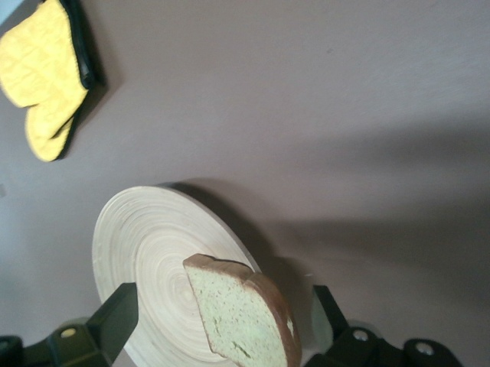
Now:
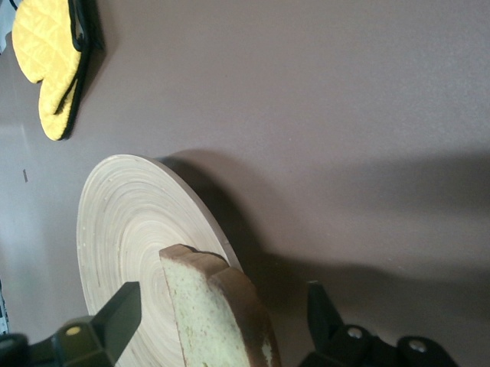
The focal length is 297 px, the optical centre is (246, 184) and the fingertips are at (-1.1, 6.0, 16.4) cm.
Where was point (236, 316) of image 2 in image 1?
[268, 306]
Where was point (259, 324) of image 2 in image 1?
[283, 309]
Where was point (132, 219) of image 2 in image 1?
[148, 234]
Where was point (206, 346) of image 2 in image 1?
[237, 329]
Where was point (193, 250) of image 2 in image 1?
[213, 258]
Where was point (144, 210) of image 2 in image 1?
[162, 228]
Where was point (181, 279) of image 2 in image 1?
[210, 282]
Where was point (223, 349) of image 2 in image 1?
[255, 329]
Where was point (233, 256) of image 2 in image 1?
[255, 264]
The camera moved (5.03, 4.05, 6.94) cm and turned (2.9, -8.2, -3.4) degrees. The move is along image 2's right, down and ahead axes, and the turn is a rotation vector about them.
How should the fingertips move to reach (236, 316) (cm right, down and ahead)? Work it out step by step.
Match in image 1: (268, 306)
Lens distortion: small
Corrected for the turn = (268, 306) rotated by (-2.9, 8.2, 3.4) degrees = (304, 329)
Disparity in x = 304 - 236 = 68 px
Pixels from centre = 304 - 246 = 58 px
Depth = (focal length * move right - pixels from centre * move ahead) / disparity = (297 * 5.03 - 58 * 6.94) / 68 = (1493.91 - 402.52) / 68 = 1091.39 / 68 = 16.0 cm
Right of the camera = (x - centre x) * depth / focal length = (236 - 246) * 16.0 / 297 = -0.5 cm
Down from the camera = (y - centre y) * depth / focal length = (316 - 184) * 16.0 / 297 = 7.1 cm
From the fingertips = (right, down, depth) - fingertips = (-0.5, 7.1, 16.0) - (-1.1, 6.0, 16.4) = (0.6, 1.1, -0.4) cm
Is that point where the fingertips would close? maybe
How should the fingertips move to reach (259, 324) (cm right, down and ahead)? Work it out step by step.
Match in image 1: (283, 309)
Lens distortion: small
Corrected for the turn = (283, 309) rotated by (-2.9, 8.2, 3.4) degrees = (320, 334)
Disparity in x = 320 - 259 = 61 px
Pixels from centre = 320 - 246 = 74 px
Depth = (focal length * move right - pixels from centre * move ahead) / disparity = (297 * 5.03 - 74 * 6.94) / 61 = (1493.91 - 513.56) / 61 = 980.35 / 61 = 16.1 cm
Right of the camera = (x - centre x) * depth / focal length = (259 - 246) * 16.1 / 297 = 0.7 cm
Down from the camera = (y - centre y) * depth / focal length = (324 - 184) * 16.1 / 297 = 7.6 cm
From the fingertips = (right, down, depth) - fingertips = (0.7, 7.6, 16.1) - (-1.1, 6.0, 16.4) = (1.8, 1.6, -0.3) cm
Is that point where the fingertips would close? maybe
